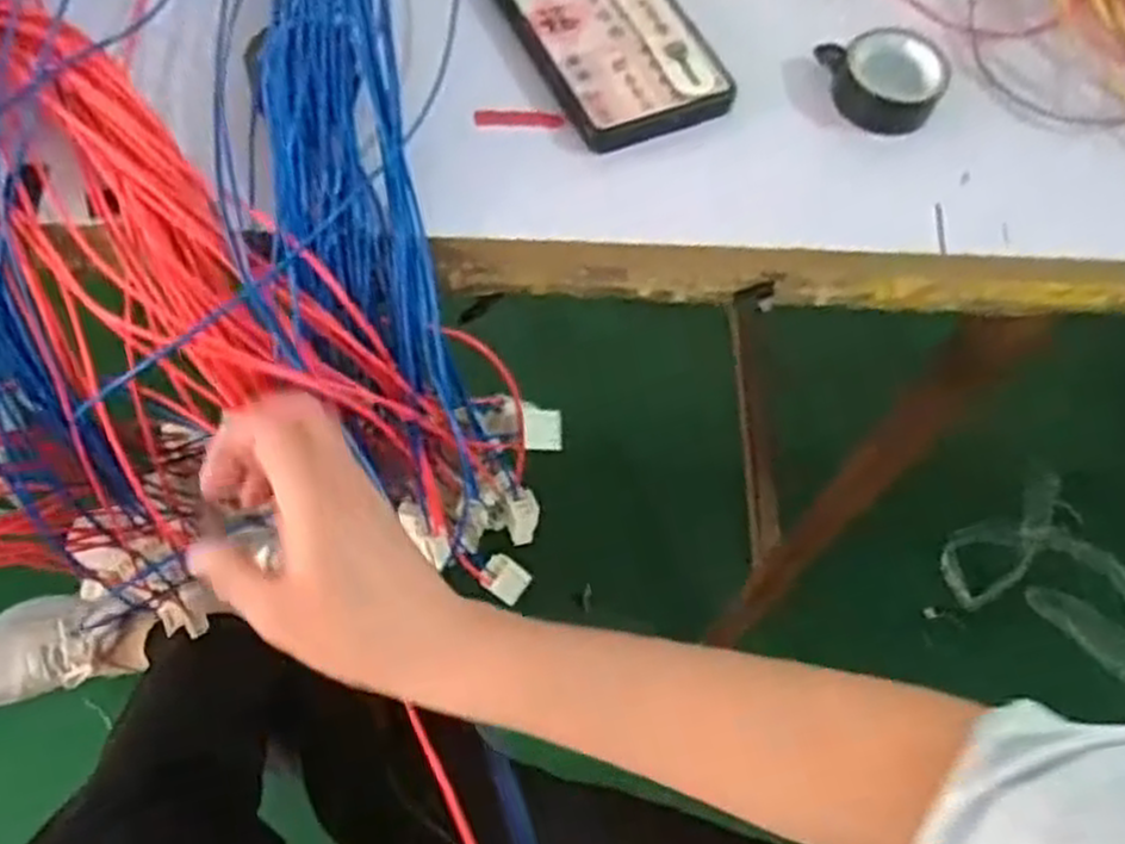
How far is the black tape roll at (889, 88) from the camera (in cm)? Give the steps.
Endpoints: (816, 61), (947, 62)
Actual size ≈ 6.2 cm
Size in the image = √((947 − 816)² + (62 − 61)²) = 131 px
Focal length ≈ 930 px
Depth = focal length × actual size / size in the image = 930 × 6.2 / 131 = 44.0 cm
